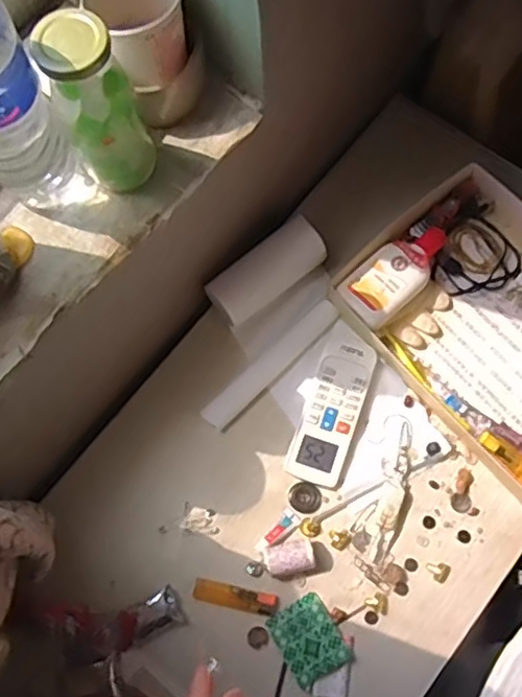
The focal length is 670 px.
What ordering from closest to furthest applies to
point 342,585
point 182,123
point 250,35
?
point 250,35
point 182,123
point 342,585

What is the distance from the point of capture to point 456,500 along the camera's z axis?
2.105 ft

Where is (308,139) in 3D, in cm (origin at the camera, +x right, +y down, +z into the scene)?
(5.4, -23.5, 76.6)

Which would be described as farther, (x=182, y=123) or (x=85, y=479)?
(x=85, y=479)

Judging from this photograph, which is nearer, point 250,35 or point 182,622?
point 250,35

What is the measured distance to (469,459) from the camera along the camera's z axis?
647 millimetres

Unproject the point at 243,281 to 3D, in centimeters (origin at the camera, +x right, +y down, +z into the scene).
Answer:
(-1.7, -6.7, 67.7)

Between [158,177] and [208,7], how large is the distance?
13.0cm

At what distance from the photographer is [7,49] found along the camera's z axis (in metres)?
0.400

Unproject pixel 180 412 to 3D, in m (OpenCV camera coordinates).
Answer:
(-0.081, 0.064, 0.669)

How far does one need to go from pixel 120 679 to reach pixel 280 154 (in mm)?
563

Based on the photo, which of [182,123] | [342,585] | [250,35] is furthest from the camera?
[342,585]

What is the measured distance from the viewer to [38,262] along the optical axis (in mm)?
528

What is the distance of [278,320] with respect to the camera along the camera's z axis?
704mm

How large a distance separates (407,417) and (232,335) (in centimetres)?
19.8

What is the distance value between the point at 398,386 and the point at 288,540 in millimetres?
190

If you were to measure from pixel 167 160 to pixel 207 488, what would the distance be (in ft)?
1.010

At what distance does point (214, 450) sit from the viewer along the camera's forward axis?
66.3 cm

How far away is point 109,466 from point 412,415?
1.000ft

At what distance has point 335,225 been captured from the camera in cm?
78.9

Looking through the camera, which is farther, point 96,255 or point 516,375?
point 516,375

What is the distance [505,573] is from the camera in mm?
617

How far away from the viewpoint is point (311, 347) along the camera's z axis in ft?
2.269
